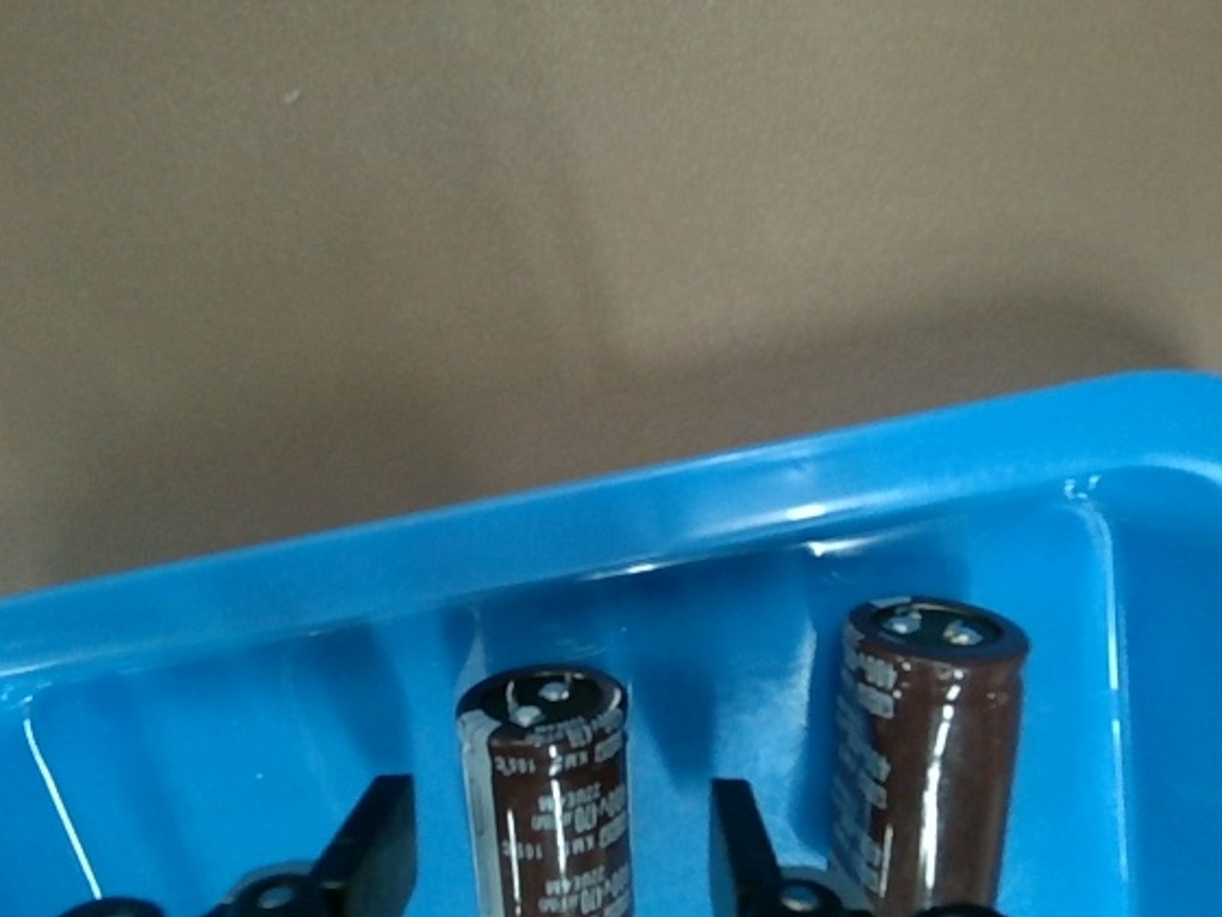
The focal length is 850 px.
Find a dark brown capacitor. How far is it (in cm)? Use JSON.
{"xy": [933, 665], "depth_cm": 13.3}
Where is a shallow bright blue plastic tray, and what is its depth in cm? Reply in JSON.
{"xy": [166, 730], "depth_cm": 16.9}
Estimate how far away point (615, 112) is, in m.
0.14
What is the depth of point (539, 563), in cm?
12.8
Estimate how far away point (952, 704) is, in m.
0.13
